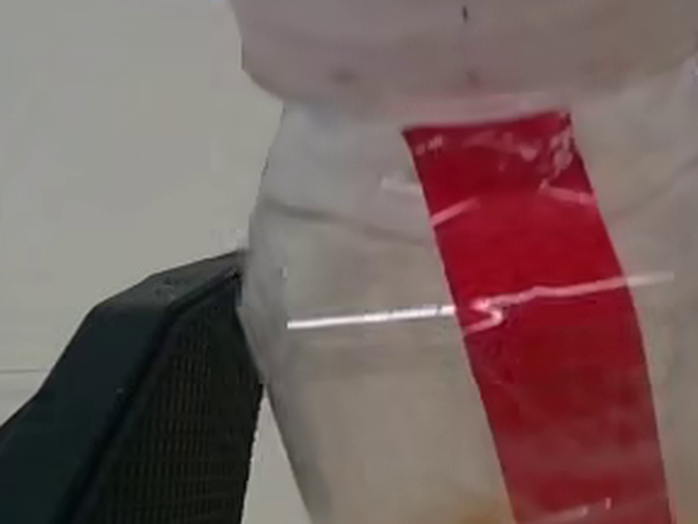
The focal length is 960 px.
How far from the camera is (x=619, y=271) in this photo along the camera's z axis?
0.06 metres

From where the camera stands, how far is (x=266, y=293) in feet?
0.27

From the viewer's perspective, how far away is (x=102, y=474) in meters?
0.07

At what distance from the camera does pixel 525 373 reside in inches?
2.83

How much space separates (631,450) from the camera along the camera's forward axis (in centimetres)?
7.6

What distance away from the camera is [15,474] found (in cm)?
6.6

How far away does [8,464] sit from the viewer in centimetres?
6.7

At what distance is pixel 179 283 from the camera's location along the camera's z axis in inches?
3.38

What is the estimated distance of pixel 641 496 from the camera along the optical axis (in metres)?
0.08
